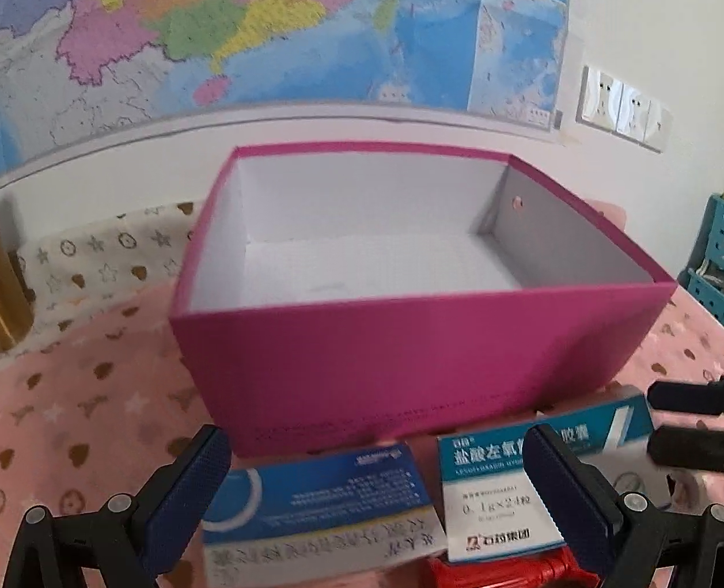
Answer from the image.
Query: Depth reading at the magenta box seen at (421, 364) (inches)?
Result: 6.1
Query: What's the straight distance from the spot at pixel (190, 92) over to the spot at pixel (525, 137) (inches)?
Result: 15.5
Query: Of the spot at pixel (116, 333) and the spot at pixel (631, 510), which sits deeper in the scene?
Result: spot at pixel (116, 333)
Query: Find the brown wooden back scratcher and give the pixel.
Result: not in view
